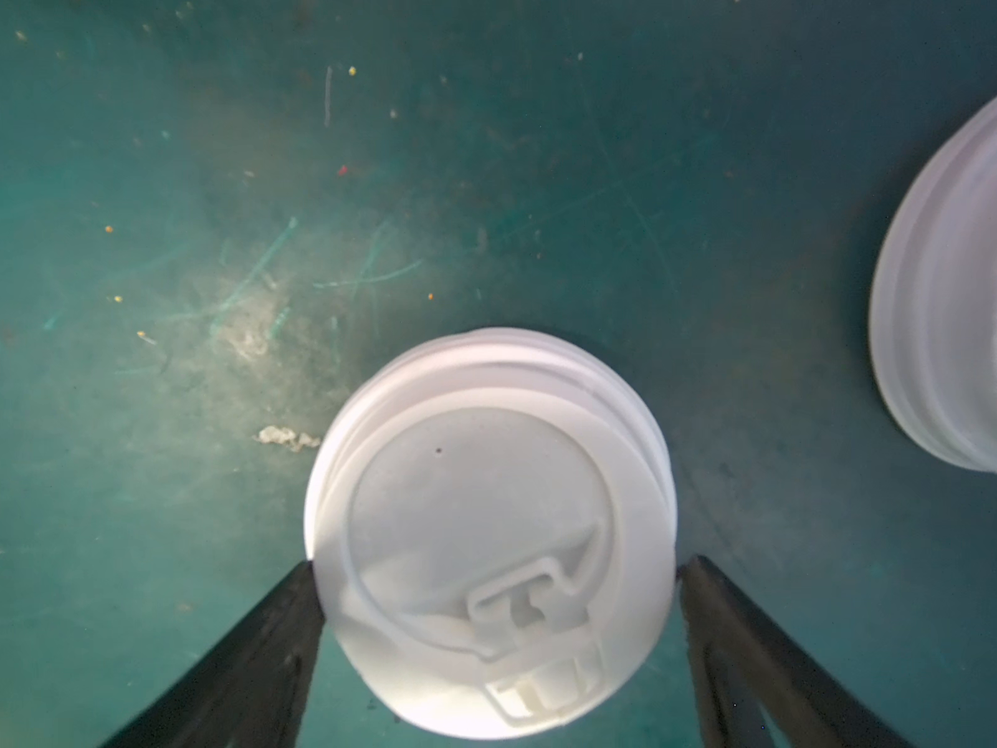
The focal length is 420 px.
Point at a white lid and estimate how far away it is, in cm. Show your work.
Position in the image: (490, 497)
Endpoints: (317, 585), (672, 481)
Size in pixels = √((672 − 317)² + (585 − 481)²) = 370 px
True size ≈ 7.9 cm
Depth = focal length × true size ÷ size in pixels = 420 × 7.9 ÷ 370 = 9.0 cm
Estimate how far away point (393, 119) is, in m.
0.093
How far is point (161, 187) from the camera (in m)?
0.093
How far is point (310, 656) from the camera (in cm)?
9.3
